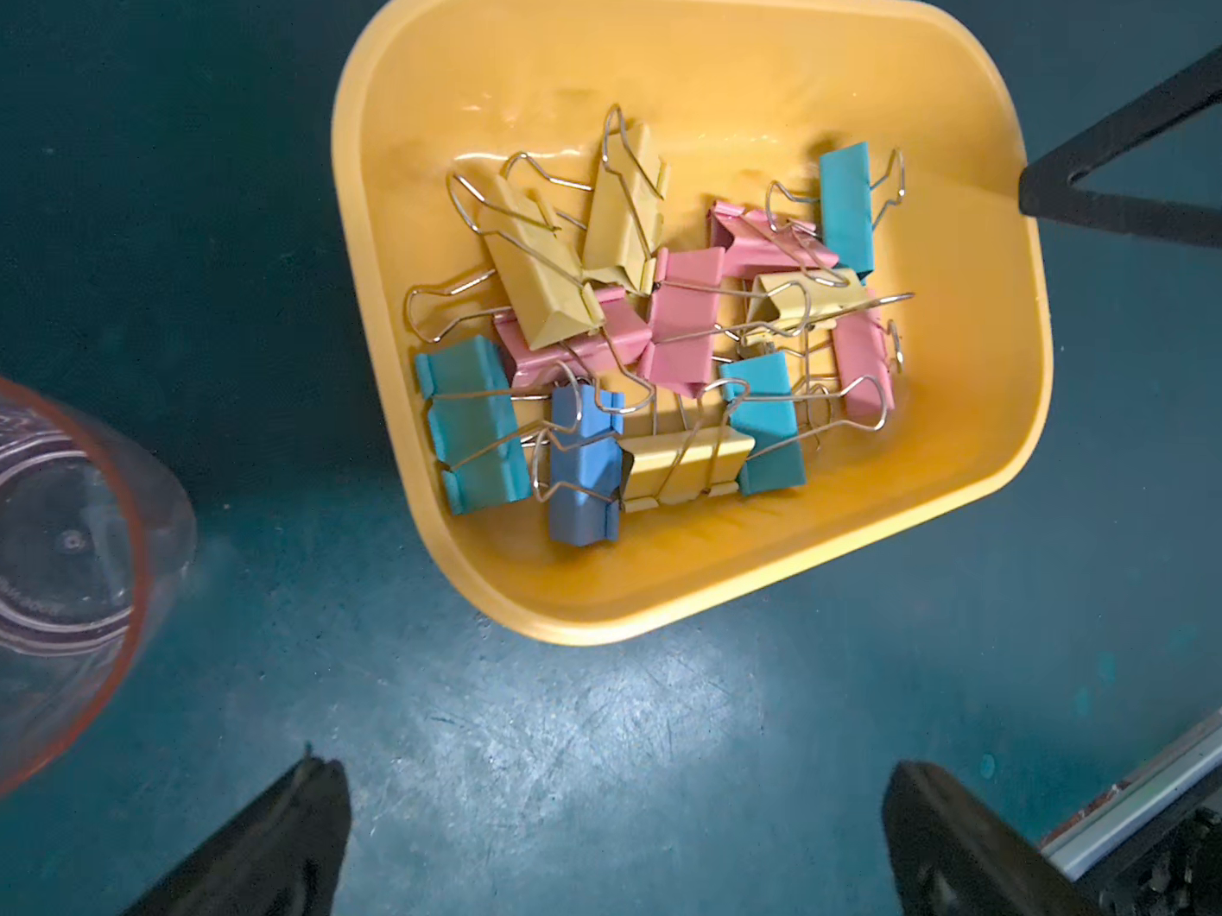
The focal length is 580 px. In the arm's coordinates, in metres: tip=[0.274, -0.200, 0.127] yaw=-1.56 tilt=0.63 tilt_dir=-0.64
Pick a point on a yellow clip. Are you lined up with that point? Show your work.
Yellow clip: at (674, 467)
Spot straight below the gripper: (480, 627)
Offset right in the picture ≈ 0.065 m
Offset up in the picture ≈ 0.052 m
Picture right, in the arm's axes = (cos(yaw), sin(yaw)) = (cos(-1.56), sin(-1.56)) = (0.011, -1.000)
Picture up, in the arm's axes = (-sin(yaw), cos(yaw)) = (1.000, 0.011)
Move = offset right * picture right + offset up * picture up = 0.065 * (0.011, -1.000) + 0.052 * (1.000, 0.011) = (0.053, -0.064) m
Target = tip + move = (0.274, -0.200) + (0.053, -0.064) = (0.327, -0.264) m
Distance to move = sqrt(0.053^2 + (-0.064)^2) = 0.083 m
Lined up (within 0.02 m)? 0.083 >= 0.02, so no
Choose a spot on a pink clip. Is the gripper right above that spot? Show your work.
Pink clip: at (674, 366)
Spot straight below the gripper: (480, 627)
Offset right in the picture ≈ 0.068 m
Offset up in the picture ≈ 0.088 m
Picture right, in the arm's axes = (cos(yaw), sin(yaw)) = (cos(-1.56), sin(-1.56)) = (0.011, -1.000)
Picture up, in the arm's axes = (-sin(yaw), cos(yaw)) = (1.000, 0.011)
Move = offset right * picture right + offset up * picture up = 0.068 * (0.011, -1.000) + 0.088 * (1.000, 0.011) = (0.089, -0.067) m
Target = tip + move = (0.274, -0.200) + (0.089, -0.067) = (0.363, -0.267) m
Distance to move = sqrt(0.089^2 + (-0.067)^2) = 0.111 m
Lined up (within 0.02 m)? 0.111 >= 0.02, so no
